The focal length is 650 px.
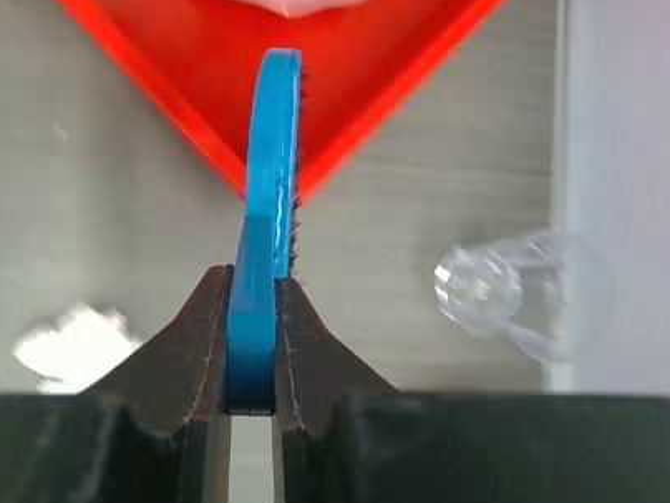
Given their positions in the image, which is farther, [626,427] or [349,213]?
[349,213]

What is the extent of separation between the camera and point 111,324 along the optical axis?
1.325 feet

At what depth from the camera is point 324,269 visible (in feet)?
1.502

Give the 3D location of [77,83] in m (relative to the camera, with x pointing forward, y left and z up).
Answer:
(0.396, 0.165, 0.107)

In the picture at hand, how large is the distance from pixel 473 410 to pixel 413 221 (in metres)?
0.452

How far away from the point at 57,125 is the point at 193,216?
4.12 inches

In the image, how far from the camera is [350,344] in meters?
0.465

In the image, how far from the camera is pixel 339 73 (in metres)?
0.461

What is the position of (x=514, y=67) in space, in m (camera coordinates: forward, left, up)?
(0.516, -0.140, 0.145)

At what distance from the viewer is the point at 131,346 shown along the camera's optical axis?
1.340ft

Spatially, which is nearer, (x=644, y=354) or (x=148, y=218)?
(x=148, y=218)

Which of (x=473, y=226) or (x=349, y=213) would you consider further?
(x=473, y=226)

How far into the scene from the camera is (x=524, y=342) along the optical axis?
18.34 inches

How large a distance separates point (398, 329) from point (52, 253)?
24.4 centimetres

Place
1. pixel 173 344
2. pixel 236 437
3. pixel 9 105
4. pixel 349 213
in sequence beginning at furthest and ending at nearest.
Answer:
pixel 349 213, pixel 236 437, pixel 9 105, pixel 173 344

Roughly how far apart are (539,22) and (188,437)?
0.533 metres

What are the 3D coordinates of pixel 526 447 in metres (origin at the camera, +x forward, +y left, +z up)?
(0.035, -0.010, -0.010)

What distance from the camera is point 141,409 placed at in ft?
0.241

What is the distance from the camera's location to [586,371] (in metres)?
0.543

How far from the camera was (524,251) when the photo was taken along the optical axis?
0.488 m

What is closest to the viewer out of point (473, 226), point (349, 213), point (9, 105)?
point (9, 105)

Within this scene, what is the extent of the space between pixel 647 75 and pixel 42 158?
0.434m

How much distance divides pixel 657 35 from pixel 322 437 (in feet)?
1.747
